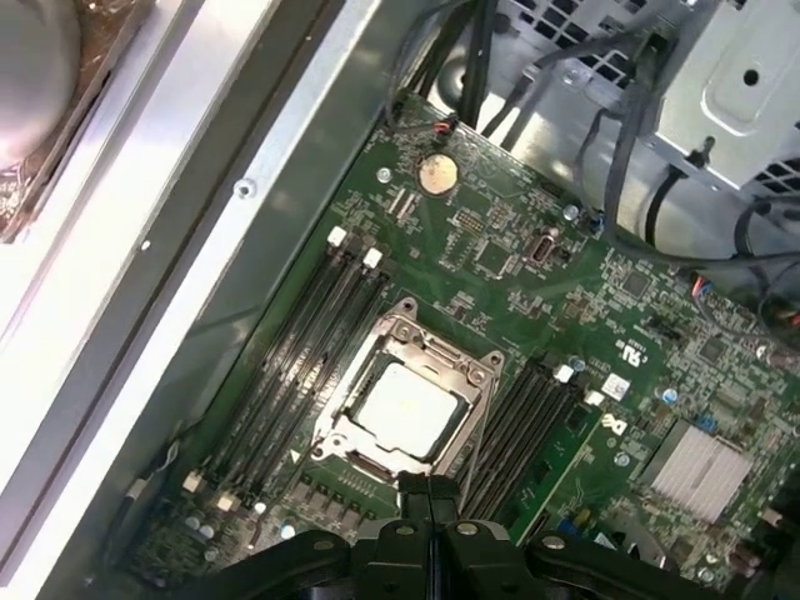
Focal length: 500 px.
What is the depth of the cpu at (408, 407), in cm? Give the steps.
True span ≈ 4.5 cm
Edges: (382, 447), (427, 380)
Span in pixels = √((427 - 382)² + (447 - 380)²) = 81 px
Depth = focal length × true span / span in pixels = 500 × 4.5 / 81 = 27.8 cm
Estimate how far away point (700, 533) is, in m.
0.29
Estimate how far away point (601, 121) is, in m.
0.28
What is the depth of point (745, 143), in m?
0.18
